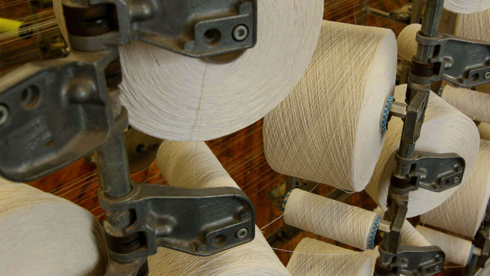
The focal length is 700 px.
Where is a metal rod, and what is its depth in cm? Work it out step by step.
Location: (114, 167)
Edge pixels: (112, 134), (115, 197)
Apparent span = sqrt((115 - 112)^2 + (197 - 134)^2) = 63 px
Physical span ≈ 5.9 cm
Distance = focal length * physical span / apparent span = 700 * 5.9 / 63 = 65.6 cm
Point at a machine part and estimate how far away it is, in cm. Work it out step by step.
Location: (181, 219)
Edge pixels: (104, 224), (254, 216)
Apparent span = sqrt((254 - 104)^2 + (224 - 216)^2) = 150 px
Physical span ≈ 15.5 cm
Distance = focal length * physical span / apparent span = 700 * 15.5 / 150 = 72.3 cm
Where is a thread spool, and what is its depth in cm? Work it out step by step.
Location: (334, 109)
Edge pixels: (303, 178), (371, 28)
Apparent span = sqrt((371 - 303)^2 + (178 - 28)^2) = 165 px
Physical span ≈ 22.0 cm
Distance = focal length * physical span / apparent span = 700 * 22.0 / 165 = 93.3 cm
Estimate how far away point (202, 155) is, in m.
0.90
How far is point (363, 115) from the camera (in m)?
0.92
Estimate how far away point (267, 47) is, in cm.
70.4
